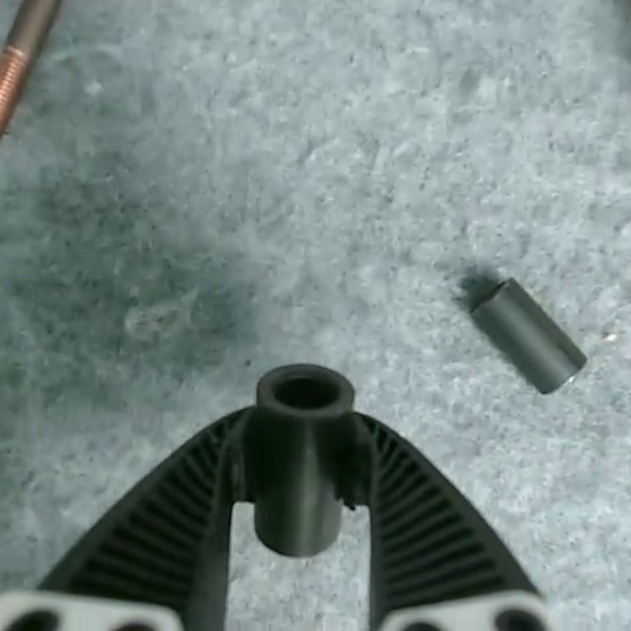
Looking at this picture, how long is the smooth dark metal sleeve seen at x=509, y=316?
Answer: It's 1.3 in long.
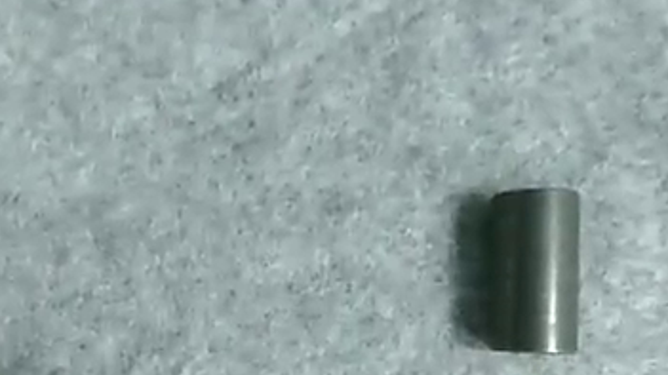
Looking at this picture, how long is the dark metal sleeve seen at x=535, y=223?
Answer: It's 1.3 in long.
